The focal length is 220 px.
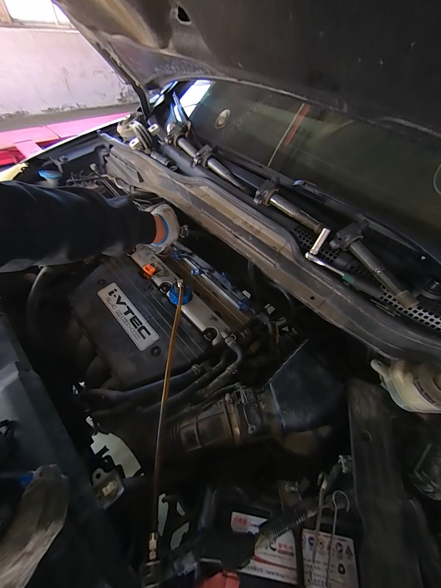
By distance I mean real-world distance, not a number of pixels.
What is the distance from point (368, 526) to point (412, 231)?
0.48 meters

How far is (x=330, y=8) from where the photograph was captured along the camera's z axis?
0.688 feet

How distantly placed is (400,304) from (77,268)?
80.7cm

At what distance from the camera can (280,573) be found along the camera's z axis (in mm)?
298

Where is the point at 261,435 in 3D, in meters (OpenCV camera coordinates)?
(0.079, 0.271, 0.425)

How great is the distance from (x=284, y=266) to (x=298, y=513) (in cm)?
41.6

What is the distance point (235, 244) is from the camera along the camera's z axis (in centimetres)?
55.4

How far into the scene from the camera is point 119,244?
1.350 ft

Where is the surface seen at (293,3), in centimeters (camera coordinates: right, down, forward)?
(7.4, -29.4, 22.5)

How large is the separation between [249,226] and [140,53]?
0.54 metres

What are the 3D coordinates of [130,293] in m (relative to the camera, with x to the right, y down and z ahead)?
(-0.246, -0.002, 0.605)

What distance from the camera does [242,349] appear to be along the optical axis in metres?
0.57

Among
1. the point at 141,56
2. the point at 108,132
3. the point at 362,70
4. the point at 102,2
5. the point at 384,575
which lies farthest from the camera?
the point at 108,132

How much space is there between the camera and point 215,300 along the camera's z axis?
666 mm

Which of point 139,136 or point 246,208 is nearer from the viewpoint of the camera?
point 246,208

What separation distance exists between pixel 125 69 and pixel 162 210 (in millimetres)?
551

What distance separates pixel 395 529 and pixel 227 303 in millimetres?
504

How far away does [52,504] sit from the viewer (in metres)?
0.25

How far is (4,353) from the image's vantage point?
41.2cm

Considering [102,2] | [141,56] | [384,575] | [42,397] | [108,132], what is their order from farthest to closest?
1. [108,132]
2. [141,56]
3. [102,2]
4. [42,397]
5. [384,575]

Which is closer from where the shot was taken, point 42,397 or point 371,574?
point 371,574

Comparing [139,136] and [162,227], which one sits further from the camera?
[139,136]

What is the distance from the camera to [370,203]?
0.46 meters
